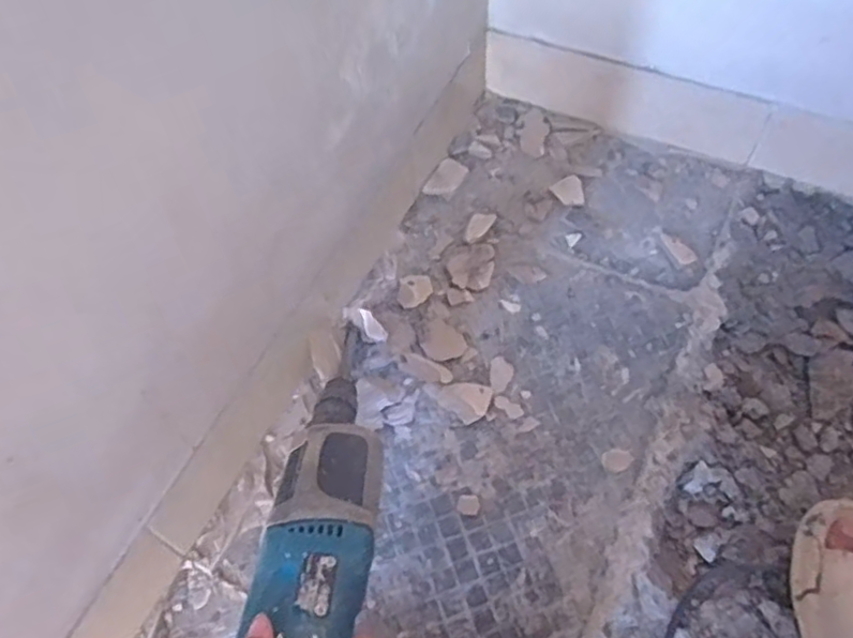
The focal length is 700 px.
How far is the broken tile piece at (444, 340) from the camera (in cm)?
80.7
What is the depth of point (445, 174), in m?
0.93
